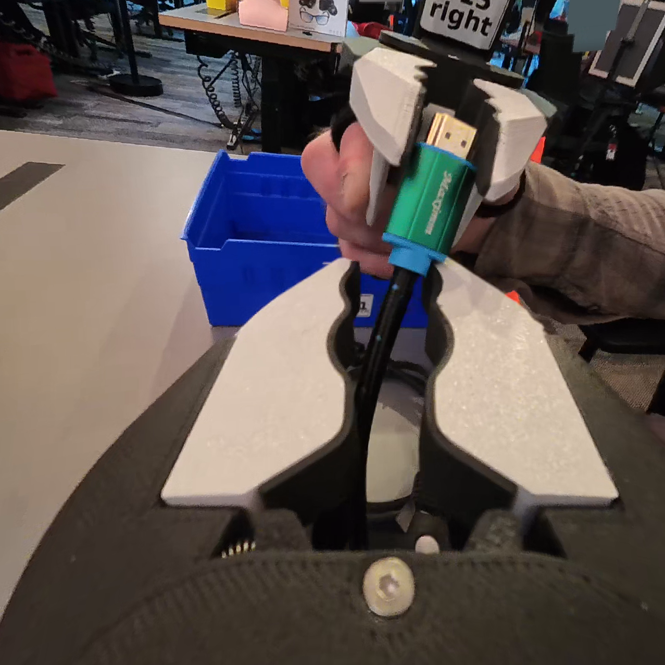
Need depth of the green HDMI plug at pixel column 433, row 185 from the camera. (in centimetres) Roughly is fine. Tell me briefly.
About 10cm from the camera.
In this picture, how far from the camera is the grey table at pixel column 54, row 283 (centimetres)? Roughly is fine. Tell me briefly.
It's 46cm away.
Estimate the camera's range to the blue bin at pixel column 260, row 228. (in centimetres) Roughly is fine. Tell me briefly.
55cm or so.
